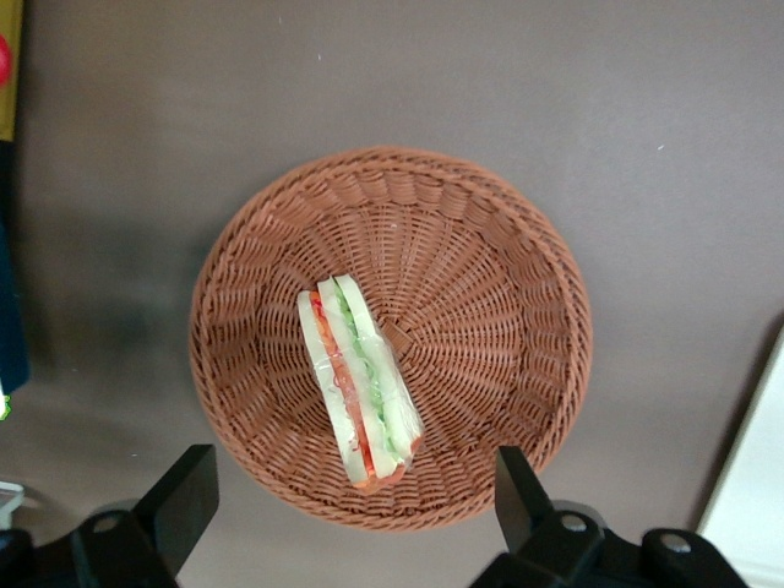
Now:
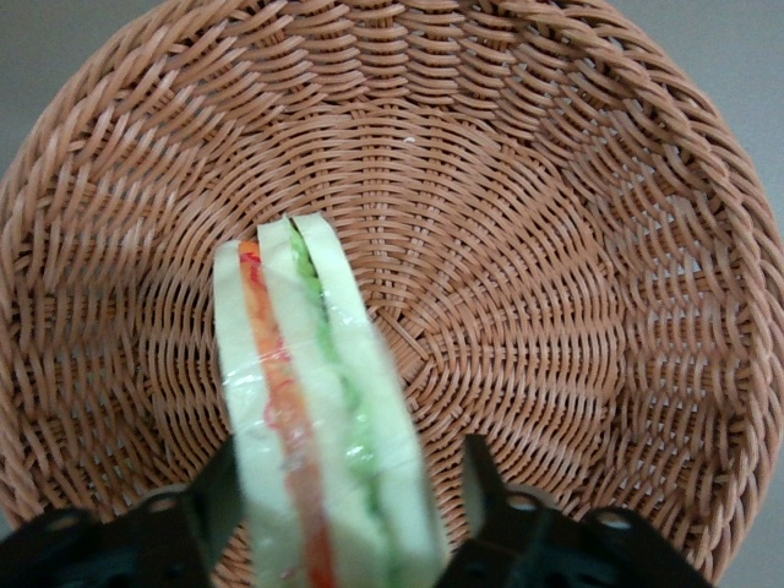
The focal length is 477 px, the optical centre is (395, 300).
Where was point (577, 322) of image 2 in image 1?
[494, 316]
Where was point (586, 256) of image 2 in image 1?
[496, 280]
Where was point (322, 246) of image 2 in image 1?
[352, 295]
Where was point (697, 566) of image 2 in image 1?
[550, 436]
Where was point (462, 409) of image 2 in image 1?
[434, 366]
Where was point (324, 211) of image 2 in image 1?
[351, 270]
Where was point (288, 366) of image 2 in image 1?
[341, 359]
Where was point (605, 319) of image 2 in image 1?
[511, 312]
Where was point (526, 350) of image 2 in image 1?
[465, 334]
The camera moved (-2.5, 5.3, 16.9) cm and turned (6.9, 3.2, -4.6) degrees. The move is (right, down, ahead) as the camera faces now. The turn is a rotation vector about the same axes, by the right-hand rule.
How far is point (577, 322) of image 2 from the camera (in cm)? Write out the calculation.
Match in image 1: (494, 316)
Lens distortion: small
With the camera's turn undone = (494, 316) rotated by (-6.9, -3.2, 4.6) degrees = (464, 380)
Parallax in x = 464 - 577 = -113 px
Pixels from centre = 464 - 395 = 69 px
Depth = (focal length * move right - pixels from centre * move ahead) / parallax = (477 * (-2.5) - 69 * 16.9) / (-113) = (-1192.5 - 1166.1) / (-113) = -2358.6 / (-113) = 20.9 cm
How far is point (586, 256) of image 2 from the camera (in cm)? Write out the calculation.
Match in image 1: (496, 280)
Lens distortion: small
With the camera's turn undone = (496, 280) rotated by (-6.9, -3.2, 4.6) degrees = (468, 344)
Parallax in x = 468 - 586 = -118 px
Pixels from centre = 468 - 395 = 73 px
Depth = (focal length * move right - pixels from centre * move ahead) / parallax = (477 * (-2.5) - 73 * 16.9) / (-118) = (-1192.5 - 1233.7) / (-118) = -2426.2 / (-118) = 20.6 cm
